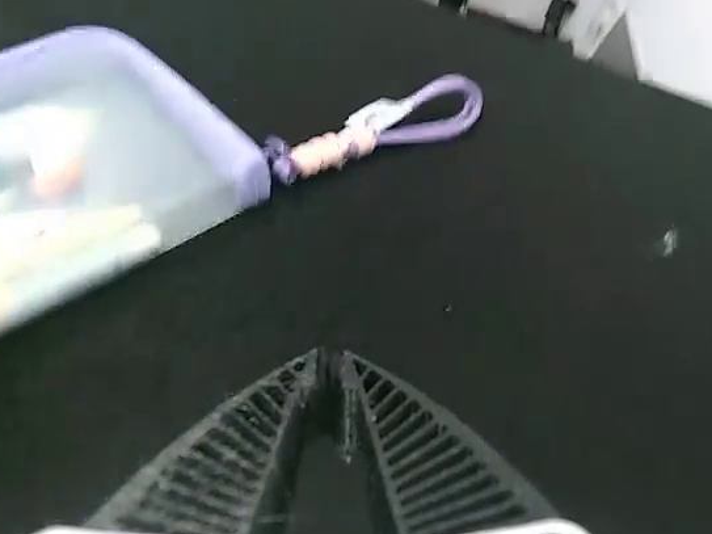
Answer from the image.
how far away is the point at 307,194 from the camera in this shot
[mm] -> ~307 mm.
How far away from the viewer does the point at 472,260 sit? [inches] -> ~12.0 in.
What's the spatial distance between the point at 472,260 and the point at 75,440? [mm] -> ~194 mm.
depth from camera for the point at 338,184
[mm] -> ~316 mm.
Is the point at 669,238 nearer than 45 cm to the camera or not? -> Yes.
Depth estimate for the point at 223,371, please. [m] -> ~0.246 m.
